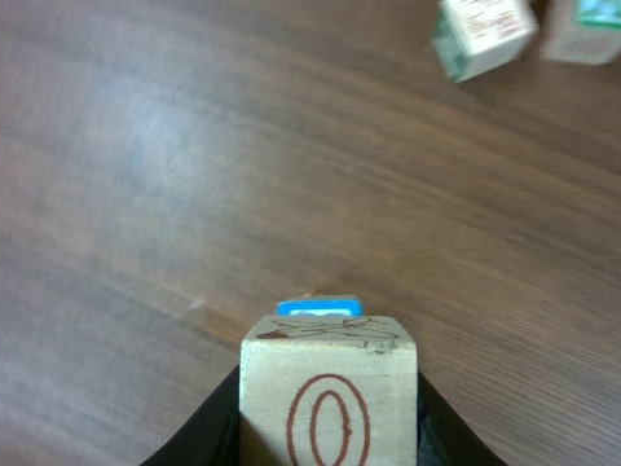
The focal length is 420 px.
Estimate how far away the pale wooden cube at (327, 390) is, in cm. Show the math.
True span ≈ 3.1 cm
Endpoints: (239, 390), (417, 390)
Span in the image = 417 - 239 = 178 px
Depth = focal length * true span / span in the image = 420 * 3.1 / 178 = 7.3 cm
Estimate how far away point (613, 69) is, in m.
0.21
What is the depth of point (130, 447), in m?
0.21
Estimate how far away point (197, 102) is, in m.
0.23
